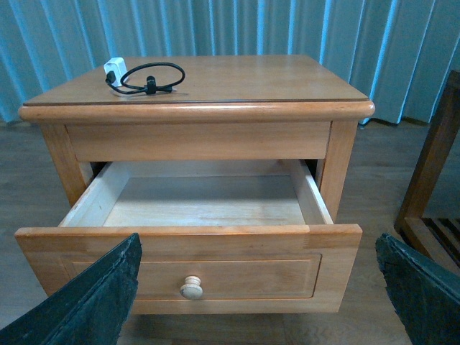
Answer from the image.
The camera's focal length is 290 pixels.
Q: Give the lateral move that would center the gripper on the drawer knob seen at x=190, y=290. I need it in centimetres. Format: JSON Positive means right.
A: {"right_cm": -5.3}
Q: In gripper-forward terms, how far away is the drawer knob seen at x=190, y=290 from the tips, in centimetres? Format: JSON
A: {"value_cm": 13.8}
